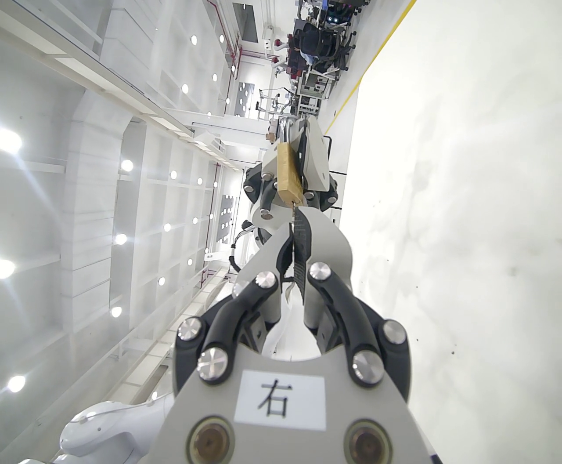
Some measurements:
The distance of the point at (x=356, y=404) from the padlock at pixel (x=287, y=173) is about 111 mm.
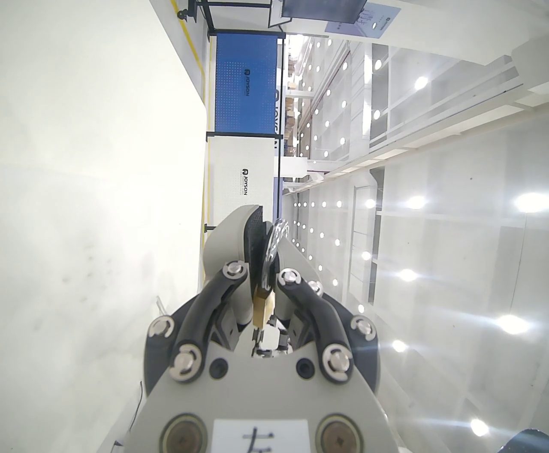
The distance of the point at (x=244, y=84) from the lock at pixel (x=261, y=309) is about 3338 mm.
